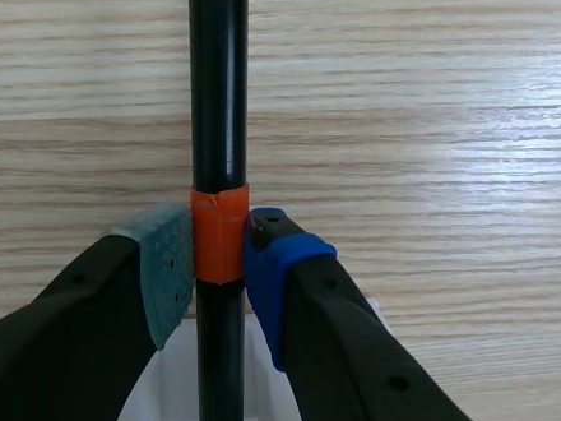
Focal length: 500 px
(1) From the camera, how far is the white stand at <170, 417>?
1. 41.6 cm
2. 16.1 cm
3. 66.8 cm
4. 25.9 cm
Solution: 2
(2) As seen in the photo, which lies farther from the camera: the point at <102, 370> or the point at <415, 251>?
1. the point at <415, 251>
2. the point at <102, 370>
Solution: 1
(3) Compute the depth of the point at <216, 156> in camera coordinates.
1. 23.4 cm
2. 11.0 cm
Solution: 2
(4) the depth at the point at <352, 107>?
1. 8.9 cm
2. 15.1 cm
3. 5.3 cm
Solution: 2
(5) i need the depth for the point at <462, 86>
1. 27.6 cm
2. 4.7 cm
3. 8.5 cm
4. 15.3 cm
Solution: 4
